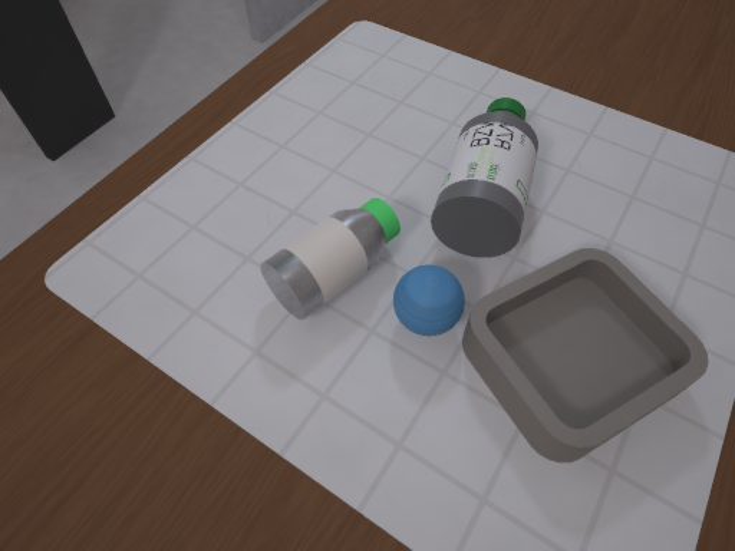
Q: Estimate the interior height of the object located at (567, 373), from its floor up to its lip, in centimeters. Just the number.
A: 2.0
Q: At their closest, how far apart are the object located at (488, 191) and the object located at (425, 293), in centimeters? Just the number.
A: 3.6
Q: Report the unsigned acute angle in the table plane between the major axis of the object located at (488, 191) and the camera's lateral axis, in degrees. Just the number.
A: 72
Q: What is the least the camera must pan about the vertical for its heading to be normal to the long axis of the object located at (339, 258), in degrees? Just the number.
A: 43
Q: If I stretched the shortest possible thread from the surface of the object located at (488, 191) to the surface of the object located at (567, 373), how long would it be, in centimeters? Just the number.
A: 2.4
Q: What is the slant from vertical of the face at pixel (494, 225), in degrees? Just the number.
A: 0
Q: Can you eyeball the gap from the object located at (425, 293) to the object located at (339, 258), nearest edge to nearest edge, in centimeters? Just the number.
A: 2.3
